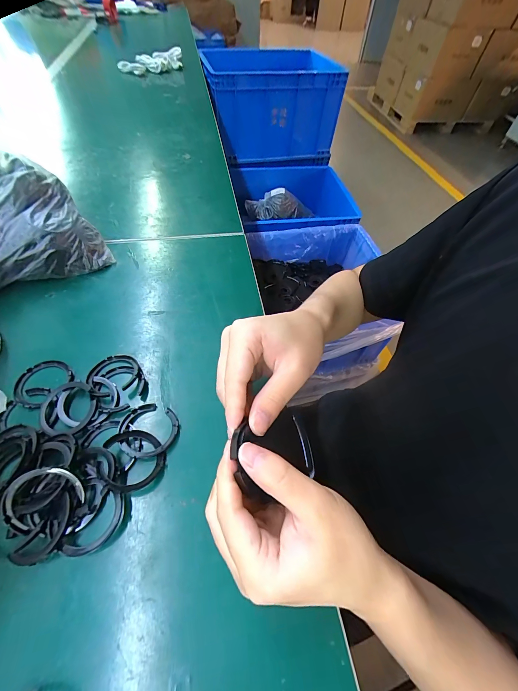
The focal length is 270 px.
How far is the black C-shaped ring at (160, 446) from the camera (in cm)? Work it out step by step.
Edges: (121, 431), (179, 431)
Physical span ≈ 5.3 cm
Apparent span = 179 − 121 = 58 px
Distance = focal length × physical span ÷ apparent span = 270 × 5.3 ÷ 58 = 24.7 cm
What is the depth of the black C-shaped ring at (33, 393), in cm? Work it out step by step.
Edges: (16, 403), (65, 363)
Physical span ≈ 6.3 cm
Apparent span = √((65 − 16)² + (403 − 363)²) = 63 px
Distance = focal length × physical span ÷ apparent span = 270 × 6.3 ÷ 63 = 27.0 cm
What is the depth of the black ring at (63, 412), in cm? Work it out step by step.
Edges: (40, 408), (96, 408)
Physical span ≈ 5.2 cm
Apparent span = 96 − 40 = 56 px
Distance = focal length × physical span ÷ apparent span = 270 × 5.2 ÷ 56 = 25.1 cm
